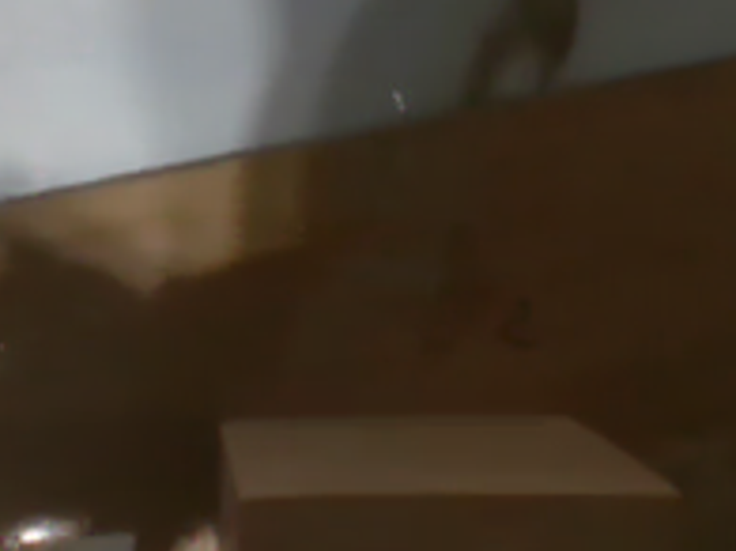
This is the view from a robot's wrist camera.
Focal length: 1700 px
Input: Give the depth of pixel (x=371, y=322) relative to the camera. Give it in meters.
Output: about 0.24 meters
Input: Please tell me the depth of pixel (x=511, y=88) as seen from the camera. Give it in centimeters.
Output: about 25 centimeters
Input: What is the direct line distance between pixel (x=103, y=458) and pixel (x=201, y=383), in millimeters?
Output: about 18 millimeters
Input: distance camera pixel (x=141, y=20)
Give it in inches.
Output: about 9 inches
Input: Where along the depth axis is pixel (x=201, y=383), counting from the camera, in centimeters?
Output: about 24 centimeters
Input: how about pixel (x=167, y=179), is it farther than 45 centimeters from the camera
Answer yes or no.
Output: no
